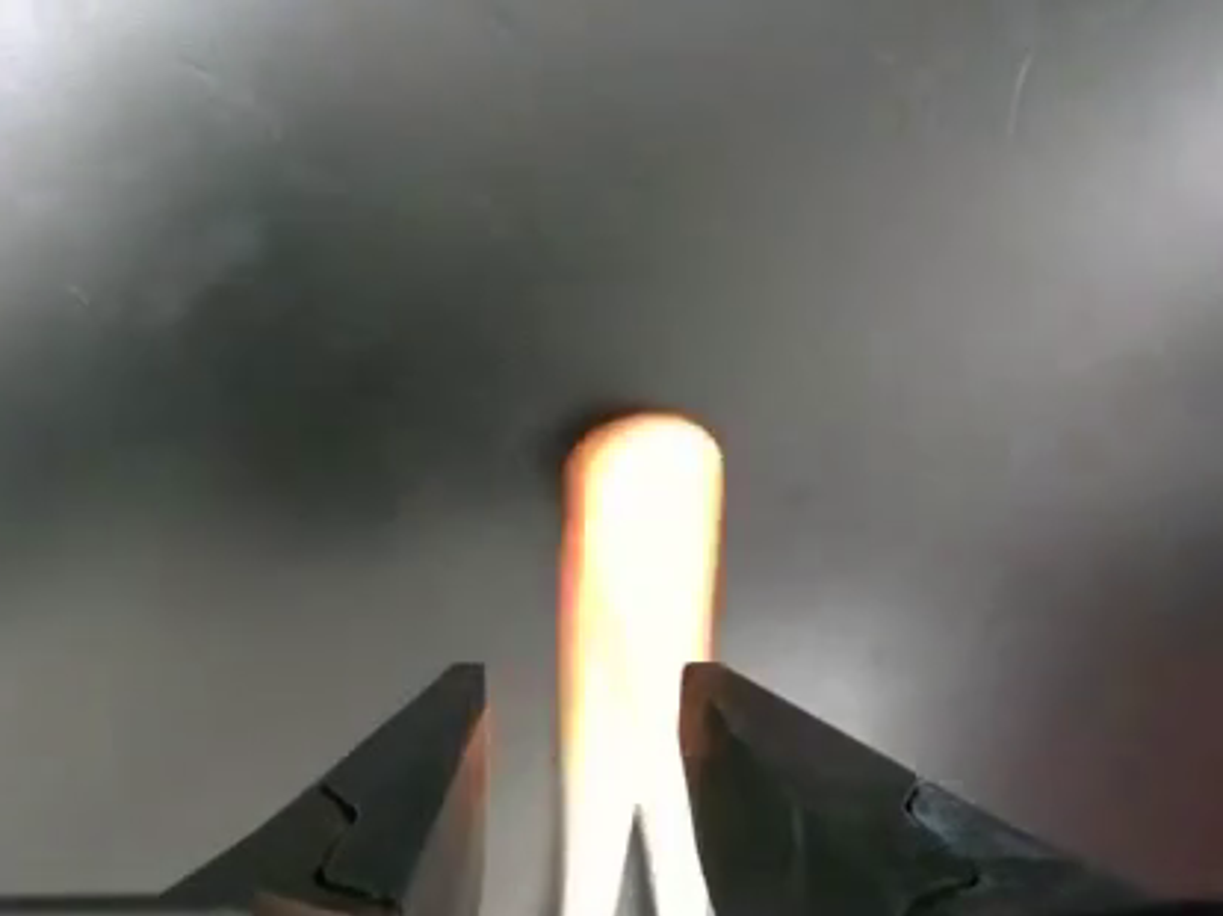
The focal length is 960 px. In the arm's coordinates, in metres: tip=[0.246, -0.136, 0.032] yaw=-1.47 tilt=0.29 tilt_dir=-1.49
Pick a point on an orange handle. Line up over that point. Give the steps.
Orange handle: pixel (636, 710)
Spot straight below the gripper: (492, 581)
Gap right in the picture ≈ 0.020 m
Gap up in the picture ≈ -0.020 m
Picture right, in the arm's axes = (cos(yaw), sin(yaw)) = (cos(-1.47), sin(-1.47)) = (0.101, -0.995)
Picture up, in the arm's axes = (-sin(yaw), cos(yaw)) = (0.995, 0.101)
Move = gap right × picture right + gap up × picture up = 0.020 × (0.101, -0.995) + (-0.020) × (0.995, 0.101) = (-0.018, -0.022) m
Target = tip + move = (0.246, -0.136) + (-0.018, -0.022) = (0.228, -0.158) m
Length of the move = √((-0.018)² + (-0.022)²) = 0.028 m
Lined up already (within 0.02 m)? 0.028 ≥ 0.02, so no
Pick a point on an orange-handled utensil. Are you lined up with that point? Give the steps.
Orange-handled utensil: pixel (639, 562)
Spot straight below the gripper: (492, 581)
Gap right in the picture ≈ 0.019 m
Gap up in the picture ≈ 0.005 m
Picture right, in the arm's axes = (cos(yaw), sin(yaw)) = (cos(-1.47), sin(-1.47)) = (0.101, -0.995)
Picture up, in the arm's axes = (-sin(yaw), cos(yaw)) = (0.995, 0.101)
Move = gap right × picture right + gap up × picture up = 0.019 × (0.101, -0.995) + 0.005 × (0.995, 0.101) = (0.007, -0.018) m
Target = tip + move = (0.246, -0.136) + (0.007, -0.018) = (0.253, -0.154) m
Length of the move = √(0.007² + (-0.018)²) = 0.019 m
Lined up (within 0.02 m)? 0.019 < 0.02, so yes
